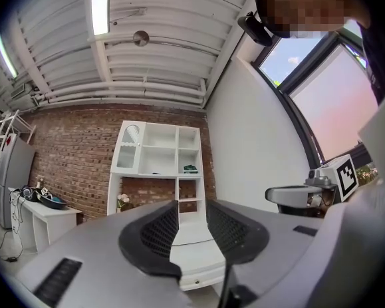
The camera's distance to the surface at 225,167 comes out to 1.3 meters.
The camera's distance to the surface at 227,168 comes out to 1.3 meters.
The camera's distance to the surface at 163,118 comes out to 1.7 meters.
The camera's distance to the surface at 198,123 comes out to 1.9 meters.
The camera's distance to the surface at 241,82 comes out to 1.0 meters.
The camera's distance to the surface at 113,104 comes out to 1.5 meters.
